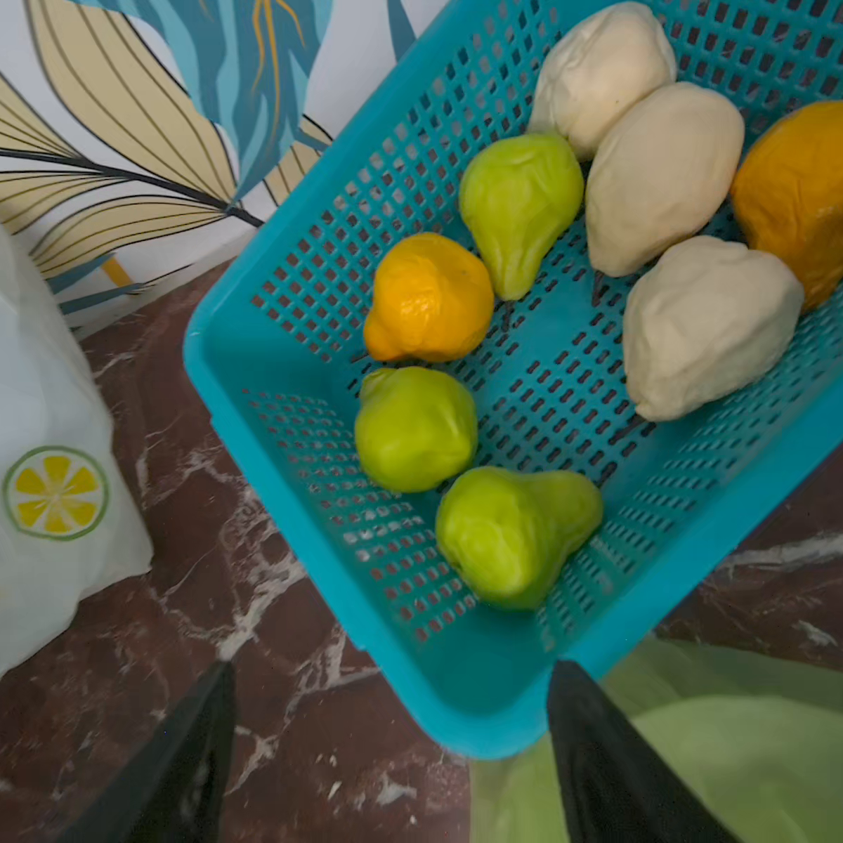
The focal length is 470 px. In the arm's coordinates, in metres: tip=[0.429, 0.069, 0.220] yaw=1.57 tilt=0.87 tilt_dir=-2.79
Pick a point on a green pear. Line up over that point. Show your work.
Green pear: at (514, 522)
Spot straight below the gripper: (507, 635)
Error right in the image ≈ 0.008 m
Error up in the image ≈ 0.046 m
Image right, in the arm's axes = (cos(yaw), sin(yaw)) = (cos(1.57), sin(1.57)) = (0.001, 1.000)
Image up, in the arm's axes = (-sin(yaw), cos(yaw)) = (-1.000, 0.001)
Move = error right · image right + error up · image up = 0.008 · (0.001, 1.000) + 0.046 · (-1.000, 0.001) = (-0.046, 0.008) m
Target = tip + move = (0.429, 0.069) + (-0.046, 0.008) = (0.383, 0.077) m
Length of the move = √((-0.046)² + 0.008²) = 0.047 m
Lined up before the move (within 0.02 m)? 0.047 ≥ 0.02, so no
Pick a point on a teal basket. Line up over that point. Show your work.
Teal basket: at (837, 48)
Spot straight below the gripper: (507, 635)
Error right in the image ≈ 0.176 m
Error up in the image ≈ 0.247 m
Image right, in the arm's axes = (cos(yaw), sin(yaw)) = (cos(1.57), sin(1.57)) = (0.001, 1.000)
Image up, in the arm's axes = (-sin(yaw), cos(yaw)) = (-1.000, 0.001)
Move = error right · image right + error up · image up = 0.176 · (0.001, 1.000) + 0.247 · (-1.000, 0.001) = (-0.247, 0.176) m
Target = tip + move = (0.429, 0.069) + (-0.247, 0.176) = (0.182, 0.245) m
Length of the move = √((-0.247)² + 0.176²) = 0.303 m
Lined up before the move (within 0.02 m)? 0.303 ≥ 0.02, so no
